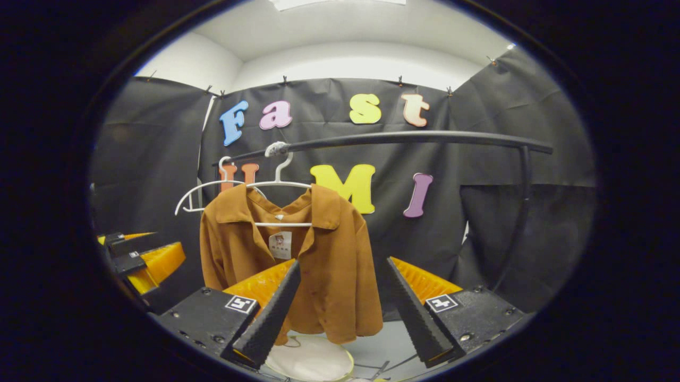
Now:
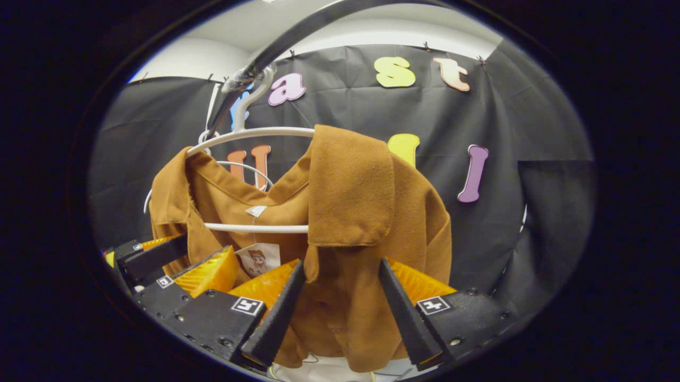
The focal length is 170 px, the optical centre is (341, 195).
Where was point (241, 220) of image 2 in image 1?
[272, 221]
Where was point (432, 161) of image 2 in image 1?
[383, 186]
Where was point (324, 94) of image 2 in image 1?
[306, 125]
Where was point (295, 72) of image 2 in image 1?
[285, 100]
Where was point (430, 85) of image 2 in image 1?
[392, 122]
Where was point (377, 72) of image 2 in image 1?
[351, 109]
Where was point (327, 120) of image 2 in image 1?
[306, 148]
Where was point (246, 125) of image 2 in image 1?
[237, 143]
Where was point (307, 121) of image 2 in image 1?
[291, 149]
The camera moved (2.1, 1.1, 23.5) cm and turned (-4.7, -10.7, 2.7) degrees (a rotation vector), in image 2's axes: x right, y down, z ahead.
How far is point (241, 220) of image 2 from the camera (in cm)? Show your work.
In image 1: (272, 221)
Lens distortion: too large to triangulate
Depth ≈ 15.8 cm
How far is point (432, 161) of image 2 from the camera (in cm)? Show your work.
In image 1: (383, 186)
Lens distortion: too large to triangulate
Depth ≈ 63.1 cm
